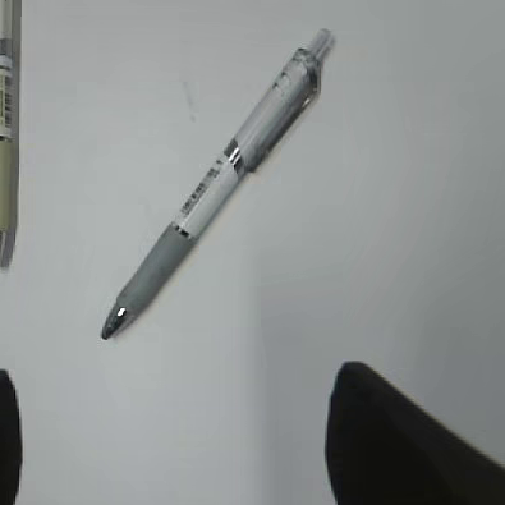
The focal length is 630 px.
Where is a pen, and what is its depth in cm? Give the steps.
Position in the image: (297, 86)
Opposite edges: (107, 338), (333, 37)
Apparent size = √((333 − 107)² + (338 − 37)²) = 376 px
Real size ≈ 14.4 cm
Distance from the camera = focal length × real size ÷ apparent size = 630 × 14.4 ÷ 376 = 24.1 cm
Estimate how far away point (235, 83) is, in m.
0.24
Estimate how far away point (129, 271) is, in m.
0.25
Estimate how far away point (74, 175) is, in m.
0.26
